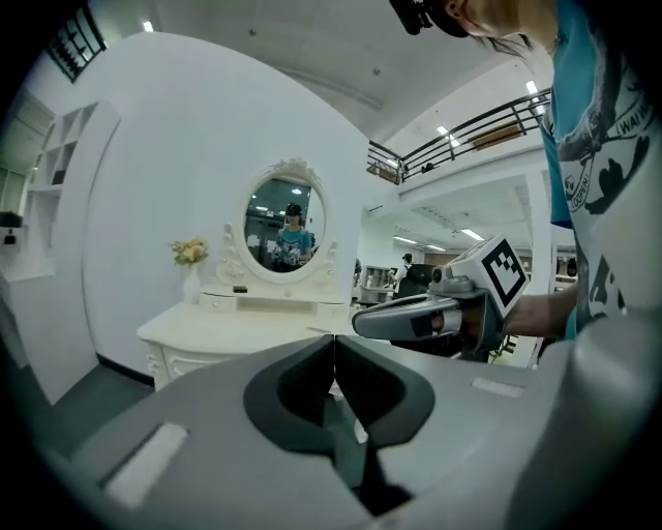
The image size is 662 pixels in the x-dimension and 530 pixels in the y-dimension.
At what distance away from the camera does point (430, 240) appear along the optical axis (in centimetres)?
441.6

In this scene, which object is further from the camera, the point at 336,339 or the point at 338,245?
the point at 338,245

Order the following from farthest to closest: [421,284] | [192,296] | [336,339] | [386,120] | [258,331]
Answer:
1. [386,120]
2. [421,284]
3. [192,296]
4. [258,331]
5. [336,339]

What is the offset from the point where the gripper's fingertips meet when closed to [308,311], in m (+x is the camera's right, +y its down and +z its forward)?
(-0.139, 0.214, 0.710)

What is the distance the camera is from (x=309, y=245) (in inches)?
35.58

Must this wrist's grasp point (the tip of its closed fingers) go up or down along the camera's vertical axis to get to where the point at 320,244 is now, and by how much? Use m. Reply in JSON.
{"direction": "up", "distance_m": 0.155}

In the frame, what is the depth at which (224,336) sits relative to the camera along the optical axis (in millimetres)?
426

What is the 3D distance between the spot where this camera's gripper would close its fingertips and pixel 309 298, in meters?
0.70

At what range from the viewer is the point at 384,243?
14.036 feet

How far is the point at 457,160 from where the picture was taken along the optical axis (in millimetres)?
1786

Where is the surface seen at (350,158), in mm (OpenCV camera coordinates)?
(118, -704, 951)

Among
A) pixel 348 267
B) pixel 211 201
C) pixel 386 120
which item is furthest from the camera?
pixel 386 120

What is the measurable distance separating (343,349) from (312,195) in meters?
0.93

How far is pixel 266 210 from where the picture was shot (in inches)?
31.58

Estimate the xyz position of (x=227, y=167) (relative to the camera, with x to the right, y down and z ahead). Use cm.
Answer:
(-56.6, -50.8, 66.6)

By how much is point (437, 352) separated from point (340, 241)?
83.8cm

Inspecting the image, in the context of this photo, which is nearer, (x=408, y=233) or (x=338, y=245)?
(x=338, y=245)

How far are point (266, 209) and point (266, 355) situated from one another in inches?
34.22

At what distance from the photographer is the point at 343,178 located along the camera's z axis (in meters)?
0.93

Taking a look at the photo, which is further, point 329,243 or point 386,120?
point 386,120

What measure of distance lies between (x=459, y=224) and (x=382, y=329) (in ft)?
15.57

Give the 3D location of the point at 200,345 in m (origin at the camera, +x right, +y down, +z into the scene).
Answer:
(-0.389, 0.245, 0.344)

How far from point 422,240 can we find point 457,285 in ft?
16.61

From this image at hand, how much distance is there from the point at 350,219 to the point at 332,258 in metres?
0.28

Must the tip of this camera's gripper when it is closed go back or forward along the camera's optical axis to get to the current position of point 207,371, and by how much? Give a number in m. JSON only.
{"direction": "back", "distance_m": 0.057}

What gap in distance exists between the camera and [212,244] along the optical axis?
687 mm

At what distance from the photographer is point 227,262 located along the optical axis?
0.70 m
